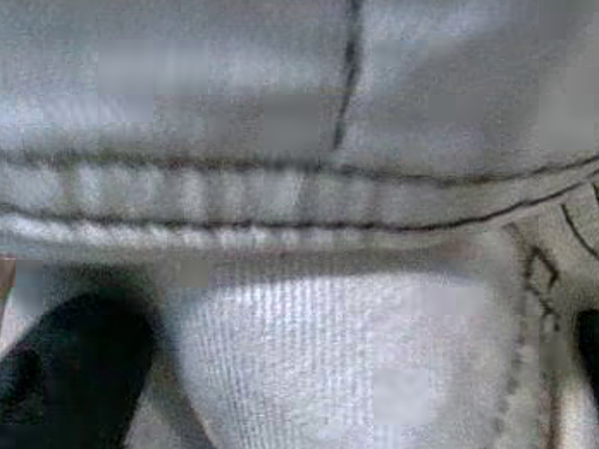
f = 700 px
How far does the camera sit from point (185,329), in centimeters? Return JSON.
=> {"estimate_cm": 7.9}
Given point (531,382) and point (348,43), return the one farther from the camera. Return JSON.
=> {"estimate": "point (531,382)"}
If I'm looking through this camera, how far away is point (33,147), in centimeters? Return JSON.
=> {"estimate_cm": 6.2}
What is the depth value of point (277,245), in centimeters? Return JSON.
=> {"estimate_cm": 6.4}
